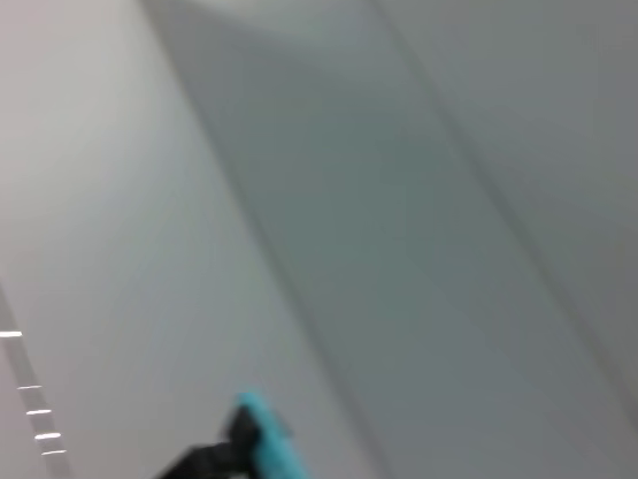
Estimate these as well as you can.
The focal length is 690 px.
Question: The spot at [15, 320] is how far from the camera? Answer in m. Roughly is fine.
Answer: It's about 0.88m away.

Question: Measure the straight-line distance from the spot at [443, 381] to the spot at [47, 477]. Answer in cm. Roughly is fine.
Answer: About 46cm.

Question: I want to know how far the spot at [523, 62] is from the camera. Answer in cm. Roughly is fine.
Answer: Depth: 58cm.

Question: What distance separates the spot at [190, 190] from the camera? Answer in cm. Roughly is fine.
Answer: 103cm or so.

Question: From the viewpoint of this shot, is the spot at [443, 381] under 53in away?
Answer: Yes.

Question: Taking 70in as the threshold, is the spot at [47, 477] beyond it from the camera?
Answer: No.

